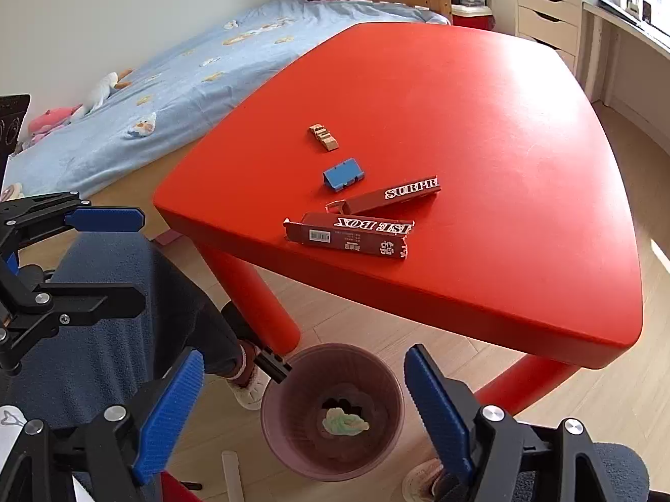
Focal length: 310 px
Measured across, the torn red wrapper box located at (320, 229) comes to 2.5 cm.
The distance of the pink trash bin located at (328, 372) from the torn red wrapper box located at (320, 229) is about 39.0 cm.
For the torn red wrapper box located at (320, 229) versus the pink trash bin, the deeper object is the pink trash bin.
The estimated length of the torn red wrapper box located at (320, 229) is 8.9 cm.
